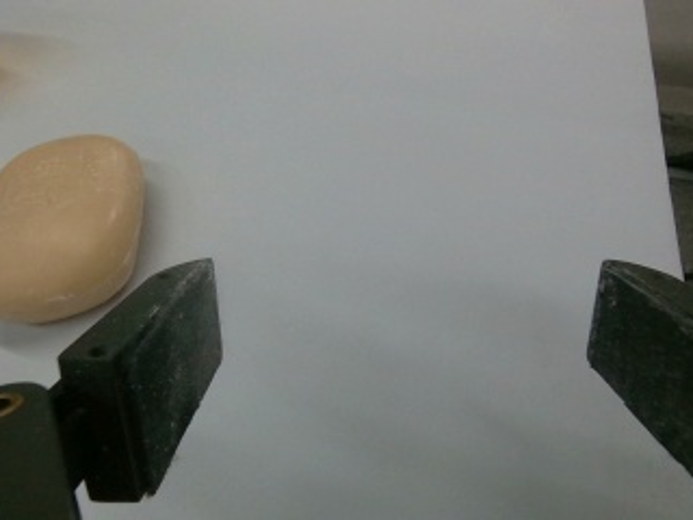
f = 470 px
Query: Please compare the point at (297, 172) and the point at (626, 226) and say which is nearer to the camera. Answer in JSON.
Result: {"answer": "point at (626, 226)"}
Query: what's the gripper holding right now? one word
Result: Nothing
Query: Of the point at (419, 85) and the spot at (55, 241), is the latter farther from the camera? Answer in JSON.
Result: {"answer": false}
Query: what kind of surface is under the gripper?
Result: It's a plain, smooth white surface, like a tabletop or board.
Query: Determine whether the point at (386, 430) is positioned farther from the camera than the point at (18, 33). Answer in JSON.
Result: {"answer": false}
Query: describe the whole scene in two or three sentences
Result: Two dark gripper jaws are open over a plain white surface with nothing between them. A smooth, rounded tan object that looks like a bar of soap sits at the left, partly cut off by the frame. Another blurry tan patch shows at the upper left edge, and the surface ends at the right with a darker background beyond it.
